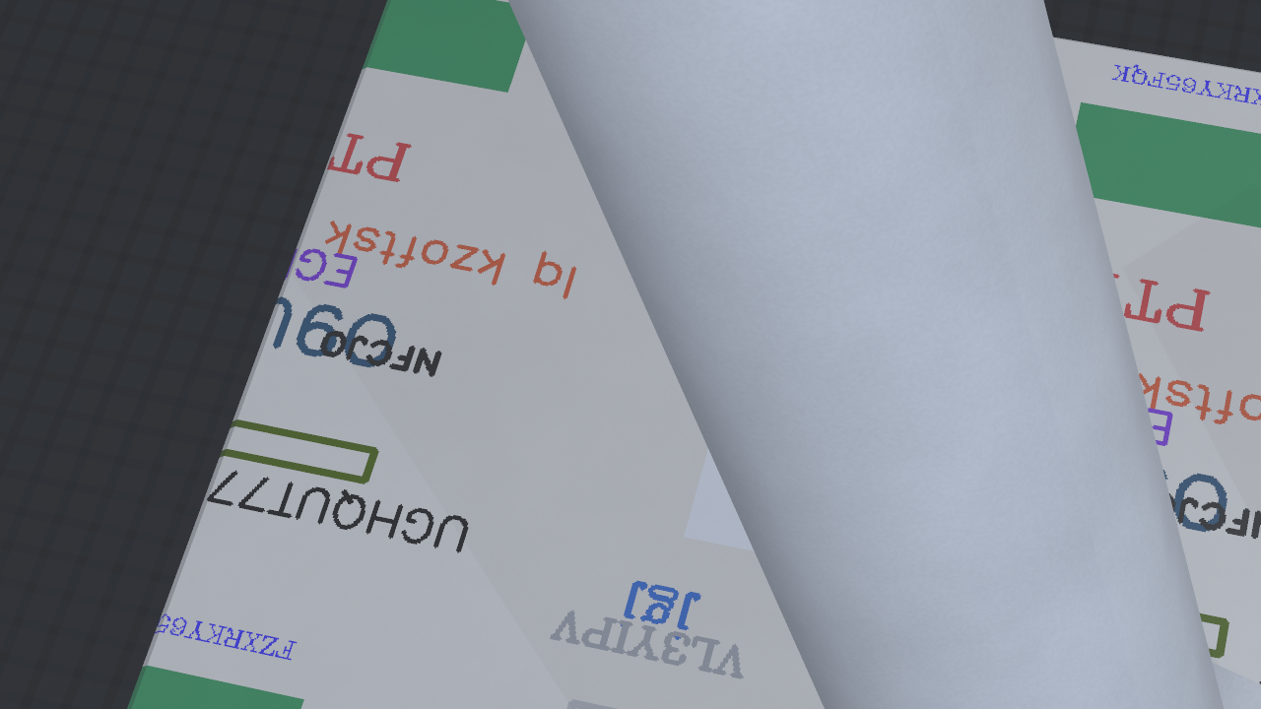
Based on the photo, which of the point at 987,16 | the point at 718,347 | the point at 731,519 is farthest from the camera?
the point at 731,519

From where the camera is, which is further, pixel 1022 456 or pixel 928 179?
pixel 1022 456

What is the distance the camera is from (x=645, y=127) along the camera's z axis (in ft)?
1.340

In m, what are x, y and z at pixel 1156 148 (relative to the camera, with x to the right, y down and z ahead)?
(0.175, -0.069, 1.006)

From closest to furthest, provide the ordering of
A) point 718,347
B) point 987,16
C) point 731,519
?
point 987,16 → point 718,347 → point 731,519

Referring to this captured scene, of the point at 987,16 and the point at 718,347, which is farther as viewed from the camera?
the point at 718,347

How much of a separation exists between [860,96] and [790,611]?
141 millimetres

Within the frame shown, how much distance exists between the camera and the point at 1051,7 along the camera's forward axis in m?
2.096

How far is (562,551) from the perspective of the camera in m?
0.938

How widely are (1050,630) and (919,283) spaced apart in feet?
0.313

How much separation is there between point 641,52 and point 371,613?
554 mm

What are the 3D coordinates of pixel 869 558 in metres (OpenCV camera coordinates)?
(0.038, 0.033, 0.483)

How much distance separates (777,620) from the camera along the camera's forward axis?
92.2 cm

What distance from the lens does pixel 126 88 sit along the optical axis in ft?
6.878

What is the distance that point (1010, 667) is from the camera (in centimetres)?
50.6

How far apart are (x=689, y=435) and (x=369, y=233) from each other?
132 mm

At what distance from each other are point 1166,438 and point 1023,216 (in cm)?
52.6

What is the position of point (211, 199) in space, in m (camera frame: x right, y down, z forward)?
(-0.283, -0.105, 2.044)

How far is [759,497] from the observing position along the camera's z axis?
1.590 feet

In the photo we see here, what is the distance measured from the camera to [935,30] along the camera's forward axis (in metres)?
0.401

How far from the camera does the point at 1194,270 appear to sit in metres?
0.981
